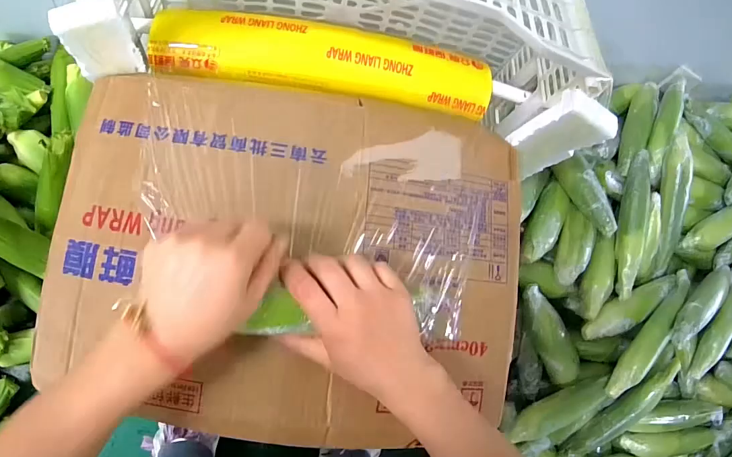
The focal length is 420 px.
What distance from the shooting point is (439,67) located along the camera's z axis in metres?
0.470

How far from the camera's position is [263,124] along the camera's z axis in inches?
15.81

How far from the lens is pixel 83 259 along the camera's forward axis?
12.42 inches

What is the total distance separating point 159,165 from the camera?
0.361 m

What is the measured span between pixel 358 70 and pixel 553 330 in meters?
0.464

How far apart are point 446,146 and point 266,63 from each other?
22.2 centimetres

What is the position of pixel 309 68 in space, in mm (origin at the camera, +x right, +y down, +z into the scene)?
(-59, -182, 444)

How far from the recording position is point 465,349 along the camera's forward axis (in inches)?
16.10

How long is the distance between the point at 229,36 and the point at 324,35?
4.27 inches

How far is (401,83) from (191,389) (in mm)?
392

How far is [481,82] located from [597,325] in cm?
41.2

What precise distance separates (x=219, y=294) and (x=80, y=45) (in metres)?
0.280

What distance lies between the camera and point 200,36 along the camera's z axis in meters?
0.416

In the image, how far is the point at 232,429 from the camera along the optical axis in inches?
13.01

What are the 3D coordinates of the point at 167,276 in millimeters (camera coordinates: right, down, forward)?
(-128, 32, 246)

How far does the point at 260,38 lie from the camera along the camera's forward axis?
42.7 cm

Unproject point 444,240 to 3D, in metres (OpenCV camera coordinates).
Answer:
(0.081, 0.012, 0.425)

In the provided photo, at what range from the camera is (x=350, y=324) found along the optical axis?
0.310m
